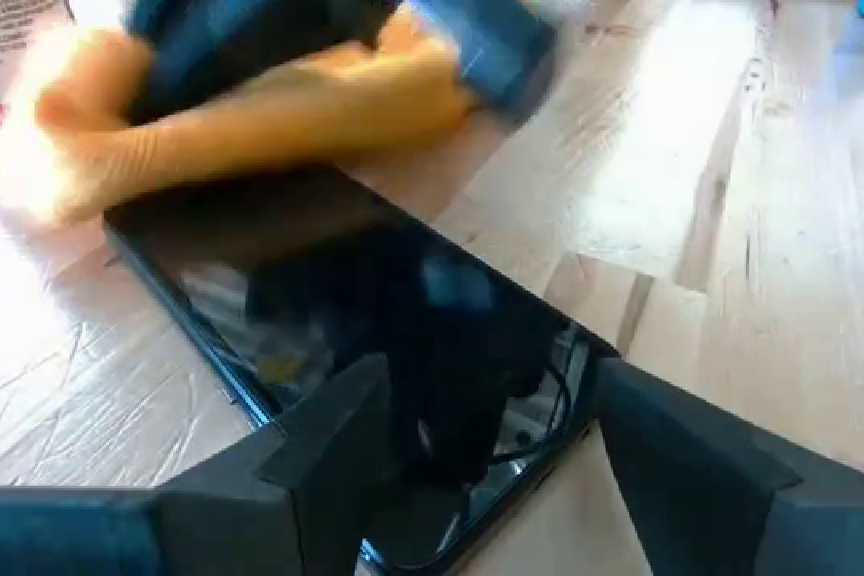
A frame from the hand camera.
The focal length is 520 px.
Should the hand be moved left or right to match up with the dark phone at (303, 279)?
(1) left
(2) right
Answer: 1
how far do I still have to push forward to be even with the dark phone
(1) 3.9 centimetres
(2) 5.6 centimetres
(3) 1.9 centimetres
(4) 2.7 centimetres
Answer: 1
